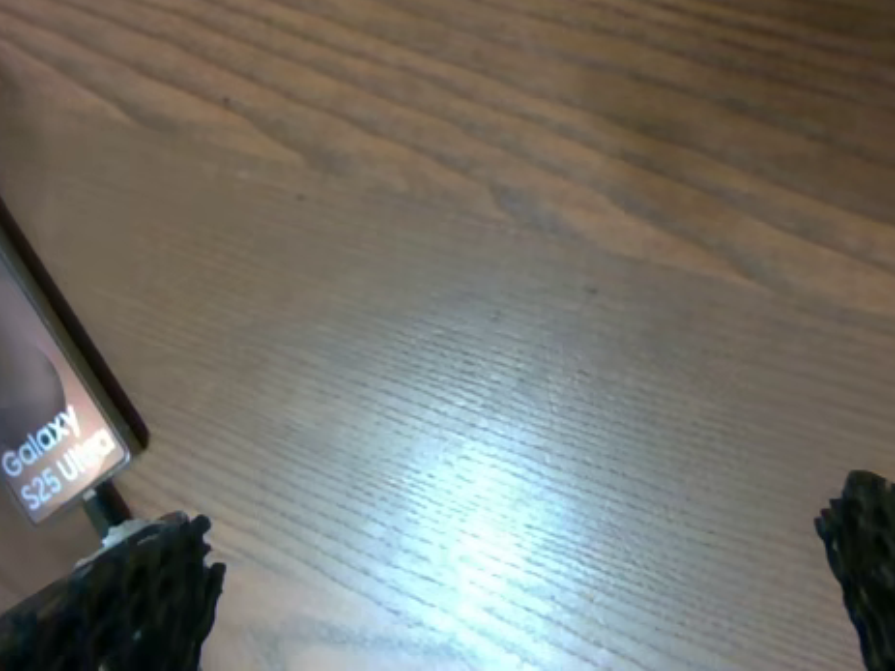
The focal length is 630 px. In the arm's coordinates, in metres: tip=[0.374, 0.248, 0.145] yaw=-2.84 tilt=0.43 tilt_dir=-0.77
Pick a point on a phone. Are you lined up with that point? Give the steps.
Phone: at (47, 410)
Going straight down, the gripper lands at: (583, 390)
Gap right in the picture ≈ -0.249 m
Gap up in the picture ≈ -0.018 m
Picture right, in the arm's axes = (cos(yaw), sin(yaw)) = (cos(-2.84), sin(-2.84)) = (-0.955, -0.297)
Picture up, in the arm's axes = (-sin(yaw), cos(yaw)) = (0.297, -0.955)
Move = gap right * picture right + gap up * picture up = -0.249 * (-0.955, -0.297) + (-0.018) * (0.297, -0.955) = (0.232, 0.091) m
Goal = tip + move = (0.374, 0.248) + (0.232, 0.091) = (0.606, 0.339) m
Length of the move = sqrt(0.232^2 + 0.091^2) = 0.249 m
Lined up (within 0.02 m)? 0.249 >= 0.02, so no
